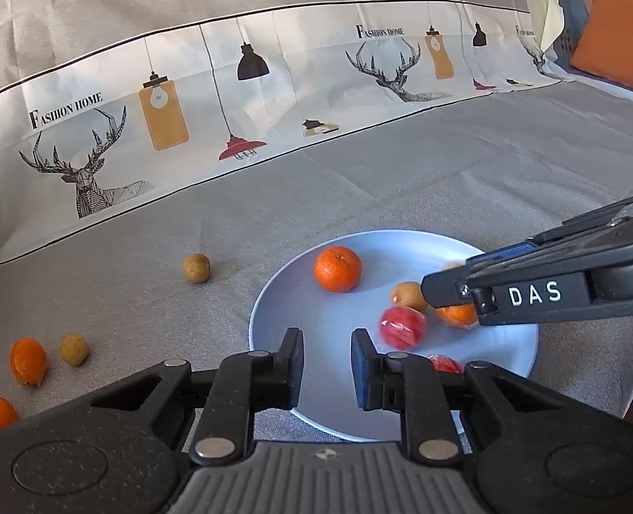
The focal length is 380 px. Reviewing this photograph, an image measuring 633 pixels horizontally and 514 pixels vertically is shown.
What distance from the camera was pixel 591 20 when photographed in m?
0.954

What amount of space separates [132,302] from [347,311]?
202 millimetres

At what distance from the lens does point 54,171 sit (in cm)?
49.5

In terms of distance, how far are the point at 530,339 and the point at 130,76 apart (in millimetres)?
630

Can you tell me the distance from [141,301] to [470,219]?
13.38 inches

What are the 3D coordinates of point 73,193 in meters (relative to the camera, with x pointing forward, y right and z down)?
(0.498, -0.379, -0.094)

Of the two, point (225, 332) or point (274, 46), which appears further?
point (274, 46)

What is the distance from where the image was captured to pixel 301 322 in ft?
0.929

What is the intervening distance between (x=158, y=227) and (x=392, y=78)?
0.566 m

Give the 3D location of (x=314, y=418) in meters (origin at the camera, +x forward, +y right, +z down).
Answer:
(0.200, -0.001, 0.090)

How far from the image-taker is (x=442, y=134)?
570 millimetres

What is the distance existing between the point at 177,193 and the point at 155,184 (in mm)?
59

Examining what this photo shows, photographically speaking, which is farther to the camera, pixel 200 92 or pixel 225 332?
pixel 200 92

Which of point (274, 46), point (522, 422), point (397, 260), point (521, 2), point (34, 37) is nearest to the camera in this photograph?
point (522, 422)

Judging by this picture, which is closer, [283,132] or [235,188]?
[235,188]

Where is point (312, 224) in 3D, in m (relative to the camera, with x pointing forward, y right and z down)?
(0.401, -0.004, -0.034)

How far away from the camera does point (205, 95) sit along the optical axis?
575 millimetres

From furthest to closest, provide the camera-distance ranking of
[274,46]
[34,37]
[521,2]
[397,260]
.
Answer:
[521,2]
[274,46]
[34,37]
[397,260]

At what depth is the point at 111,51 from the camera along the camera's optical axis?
47.9 cm

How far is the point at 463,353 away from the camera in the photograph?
0.243 metres

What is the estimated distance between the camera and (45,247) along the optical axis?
425 millimetres

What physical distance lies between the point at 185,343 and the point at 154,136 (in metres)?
0.410

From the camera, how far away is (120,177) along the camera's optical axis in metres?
0.531
